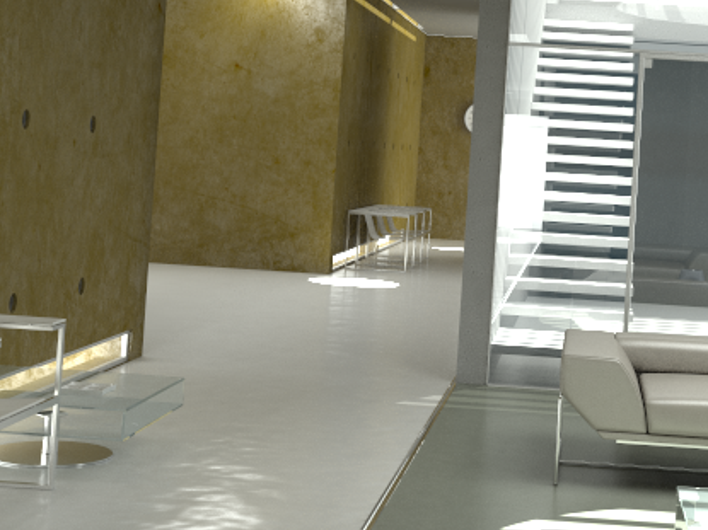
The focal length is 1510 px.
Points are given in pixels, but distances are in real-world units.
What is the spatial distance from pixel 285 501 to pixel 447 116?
1860cm

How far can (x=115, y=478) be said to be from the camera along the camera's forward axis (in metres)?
6.48

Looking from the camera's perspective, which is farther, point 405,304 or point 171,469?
point 405,304

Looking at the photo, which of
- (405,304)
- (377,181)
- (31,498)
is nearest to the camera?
(31,498)

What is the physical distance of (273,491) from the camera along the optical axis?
6.33m

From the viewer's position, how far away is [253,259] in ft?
55.4

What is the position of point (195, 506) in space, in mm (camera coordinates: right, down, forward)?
(-594, 917, 6031)

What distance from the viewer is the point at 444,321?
1277cm

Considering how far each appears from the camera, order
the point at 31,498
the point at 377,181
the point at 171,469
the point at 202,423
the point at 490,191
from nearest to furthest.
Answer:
the point at 31,498
the point at 171,469
the point at 202,423
the point at 490,191
the point at 377,181

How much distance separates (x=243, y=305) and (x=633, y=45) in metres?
5.14

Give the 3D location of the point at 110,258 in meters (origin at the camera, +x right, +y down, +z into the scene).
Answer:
(-1.41, -0.05, 9.13)

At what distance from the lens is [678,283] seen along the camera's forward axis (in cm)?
914

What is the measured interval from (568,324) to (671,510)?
3.12 meters

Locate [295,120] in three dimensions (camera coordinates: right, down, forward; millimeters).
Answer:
(-631, -1592, 16709)

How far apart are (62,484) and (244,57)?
35.8 feet

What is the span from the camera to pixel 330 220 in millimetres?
16725

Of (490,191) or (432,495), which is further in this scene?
(490,191)

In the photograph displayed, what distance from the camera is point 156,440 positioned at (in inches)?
287

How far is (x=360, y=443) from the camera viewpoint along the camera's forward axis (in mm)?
7389

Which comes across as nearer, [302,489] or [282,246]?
[302,489]

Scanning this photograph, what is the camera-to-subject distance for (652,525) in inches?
235

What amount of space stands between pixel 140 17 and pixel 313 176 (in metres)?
7.51

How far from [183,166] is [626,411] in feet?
36.0
